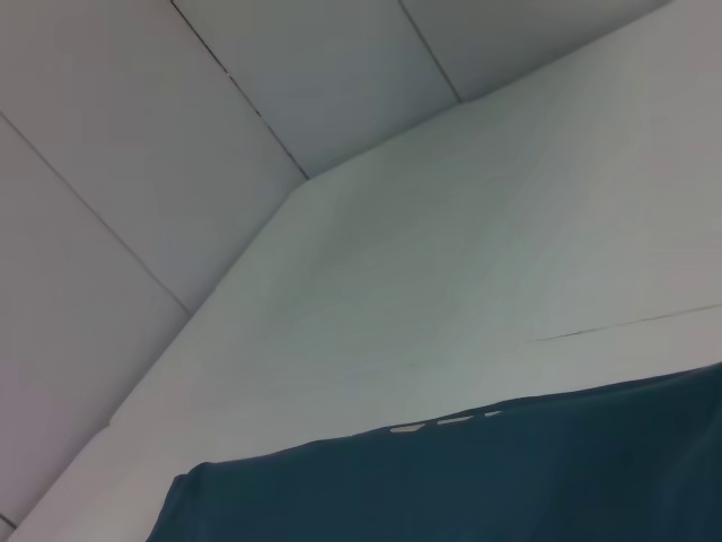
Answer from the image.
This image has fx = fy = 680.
wall panels in view: yes
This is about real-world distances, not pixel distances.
pixel (500, 128) to pixel (187, 507) straight line: 57.4 centimeters
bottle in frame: no
